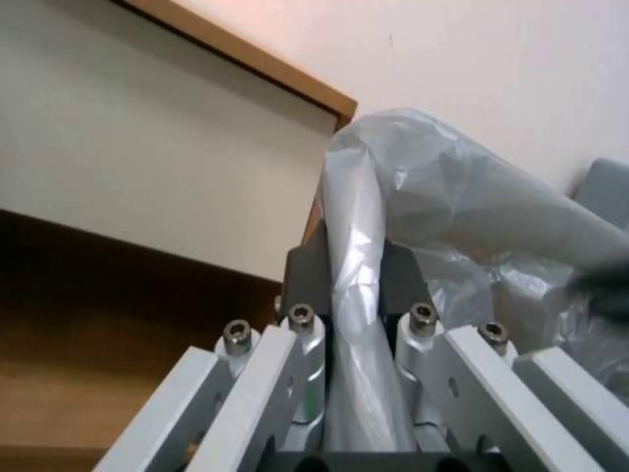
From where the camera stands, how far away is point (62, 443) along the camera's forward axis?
359 mm

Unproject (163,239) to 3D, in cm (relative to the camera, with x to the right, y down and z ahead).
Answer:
(-13.8, 0.4, 29.3)

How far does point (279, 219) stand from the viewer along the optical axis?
1.043 feet

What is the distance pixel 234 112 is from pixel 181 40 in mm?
56

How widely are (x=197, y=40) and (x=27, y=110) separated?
133 mm

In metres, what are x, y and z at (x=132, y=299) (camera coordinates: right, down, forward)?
(-0.320, 0.086, 0.561)

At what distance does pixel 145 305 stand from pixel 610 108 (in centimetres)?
111.8

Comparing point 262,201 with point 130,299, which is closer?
point 262,201

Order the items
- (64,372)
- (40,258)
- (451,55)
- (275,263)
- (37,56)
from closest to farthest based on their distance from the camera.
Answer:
(37,56), (275,263), (64,372), (40,258), (451,55)

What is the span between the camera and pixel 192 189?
28.6 centimetres

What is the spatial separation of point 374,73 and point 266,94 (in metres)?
0.413

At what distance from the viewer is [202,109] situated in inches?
10.50

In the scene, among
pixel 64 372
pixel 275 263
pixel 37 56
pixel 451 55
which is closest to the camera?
pixel 37 56

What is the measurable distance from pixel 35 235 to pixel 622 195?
124.7 centimetres

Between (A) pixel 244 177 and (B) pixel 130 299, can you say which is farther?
(B) pixel 130 299

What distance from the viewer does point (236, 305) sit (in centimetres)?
62.9

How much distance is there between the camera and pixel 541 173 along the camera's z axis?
31.80 inches

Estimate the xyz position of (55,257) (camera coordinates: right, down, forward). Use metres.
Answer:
(-0.453, 0.031, 0.555)

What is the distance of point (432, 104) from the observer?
676 millimetres

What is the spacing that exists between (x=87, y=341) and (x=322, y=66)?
515mm

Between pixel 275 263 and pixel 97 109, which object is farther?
pixel 275 263

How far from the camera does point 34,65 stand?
22.9cm

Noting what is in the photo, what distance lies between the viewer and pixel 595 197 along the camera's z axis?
2.694 ft
